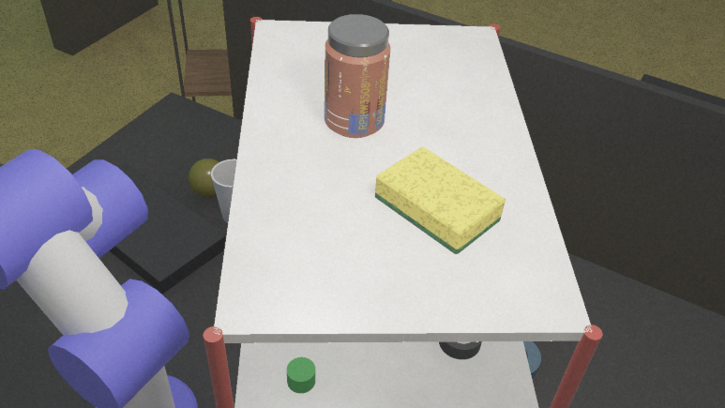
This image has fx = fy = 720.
I need to know: is the cylinder at pixel (301, 375) over 20 inches from the camera? Write 1 for yes and 0 for no.
1
How far does the camera sit from the sponge at pixel (439, 199)? In inches, please.
26.4 inches.
Measure the straight-line distance from the jar at pixel (356, 75) to the sponge at pixel (439, 199). In inches, please.
6.0 inches.
Could you estimate how far the ball at pixel (203, 178) is from the camera? In inches, please.
46.8 inches.
Which lies at the greater depth: the surface at (196, 354) or the jar at pixel (356, 75)?
The surface at (196, 354).
What is the Euclidean distance between the surface at (325, 49) and the ball at pixel (203, 178)? In inches, please.
20.8 inches.
Q: distance between the cylinder at pixel (301, 375) and the surface at (568, 342)? In inches, please.
18.9 inches.
Distance of the surface at (568, 342) from the lens? In inches, please.
41.3 inches.
